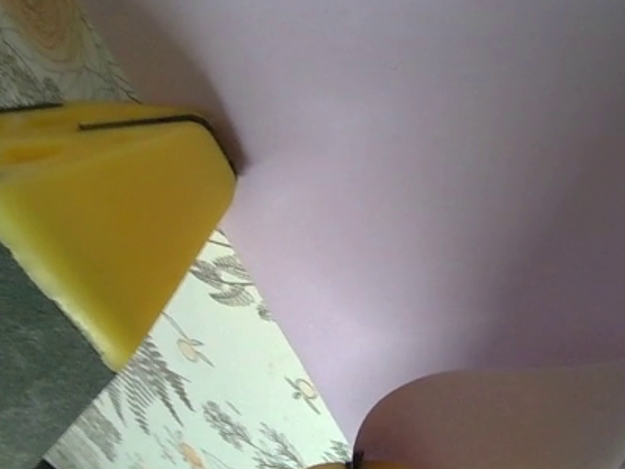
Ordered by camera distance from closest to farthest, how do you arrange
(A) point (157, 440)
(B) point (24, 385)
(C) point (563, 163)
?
(C) point (563, 163), (B) point (24, 385), (A) point (157, 440)

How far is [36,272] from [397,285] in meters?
0.055

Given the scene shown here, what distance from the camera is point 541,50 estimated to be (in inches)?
2.66

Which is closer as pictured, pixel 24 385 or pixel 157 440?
pixel 24 385

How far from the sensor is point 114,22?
0.126 metres

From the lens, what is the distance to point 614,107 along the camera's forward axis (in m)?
0.064

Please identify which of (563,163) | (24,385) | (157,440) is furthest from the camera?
(157,440)

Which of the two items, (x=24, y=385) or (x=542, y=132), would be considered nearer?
(x=542, y=132)

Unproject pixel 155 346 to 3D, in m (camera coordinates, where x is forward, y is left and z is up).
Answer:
(0.199, 0.051, -0.036)

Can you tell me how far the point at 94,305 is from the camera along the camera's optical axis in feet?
0.298

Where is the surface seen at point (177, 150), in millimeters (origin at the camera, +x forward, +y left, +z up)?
(102, 22, 14)

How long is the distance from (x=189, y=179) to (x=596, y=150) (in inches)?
2.51

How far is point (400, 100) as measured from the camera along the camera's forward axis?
0.278 ft

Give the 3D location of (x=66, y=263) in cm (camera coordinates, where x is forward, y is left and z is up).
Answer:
(8.8, 3.5, -0.4)

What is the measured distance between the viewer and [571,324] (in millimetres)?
80

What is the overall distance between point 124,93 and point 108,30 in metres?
0.014

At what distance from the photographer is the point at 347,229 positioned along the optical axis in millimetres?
105

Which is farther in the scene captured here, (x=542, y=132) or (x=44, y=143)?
(x=44, y=143)

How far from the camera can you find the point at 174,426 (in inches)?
8.87

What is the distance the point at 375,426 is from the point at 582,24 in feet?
0.193

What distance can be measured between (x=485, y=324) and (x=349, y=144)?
35 millimetres

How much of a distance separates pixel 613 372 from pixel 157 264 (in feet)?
0.226

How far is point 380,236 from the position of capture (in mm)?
100
